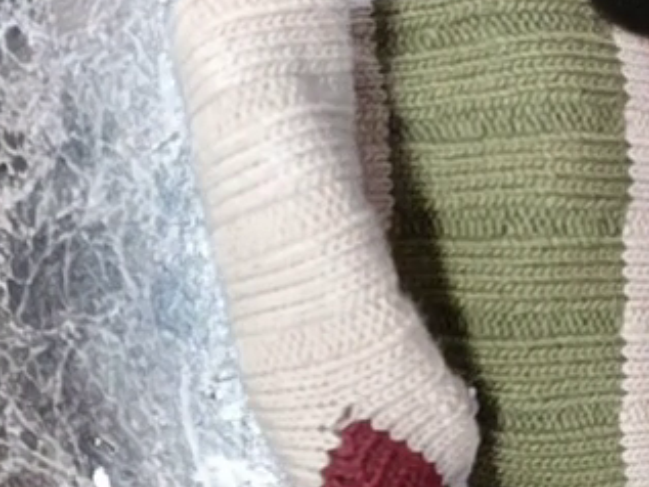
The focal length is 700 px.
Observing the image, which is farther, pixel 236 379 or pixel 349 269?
pixel 236 379

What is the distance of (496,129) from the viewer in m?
0.08

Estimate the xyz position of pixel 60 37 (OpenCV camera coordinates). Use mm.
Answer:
(-44, -35, 109)

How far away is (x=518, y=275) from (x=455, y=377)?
1.5cm

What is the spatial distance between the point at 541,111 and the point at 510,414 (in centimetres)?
3.7

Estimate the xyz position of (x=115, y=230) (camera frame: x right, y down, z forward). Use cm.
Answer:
(-3.3, -0.2, 10.6)

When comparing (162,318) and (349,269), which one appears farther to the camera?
(162,318)

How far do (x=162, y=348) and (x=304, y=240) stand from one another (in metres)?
0.04

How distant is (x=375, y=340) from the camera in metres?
0.07

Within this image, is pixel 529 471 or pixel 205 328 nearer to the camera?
pixel 529 471

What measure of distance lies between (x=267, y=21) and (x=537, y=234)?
0.130ft

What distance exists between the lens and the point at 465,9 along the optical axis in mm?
83

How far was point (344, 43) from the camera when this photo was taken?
78mm

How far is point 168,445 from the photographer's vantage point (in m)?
0.10

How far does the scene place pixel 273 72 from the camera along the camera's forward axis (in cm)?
7.4

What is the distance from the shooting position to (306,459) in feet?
0.24

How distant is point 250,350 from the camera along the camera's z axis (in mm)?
77

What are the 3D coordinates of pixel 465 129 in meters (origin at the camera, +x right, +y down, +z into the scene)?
(0.017, -0.014, 0.083)

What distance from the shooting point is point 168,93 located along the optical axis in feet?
0.34

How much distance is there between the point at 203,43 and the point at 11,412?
0.07 meters

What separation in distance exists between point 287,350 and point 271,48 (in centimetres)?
3.3
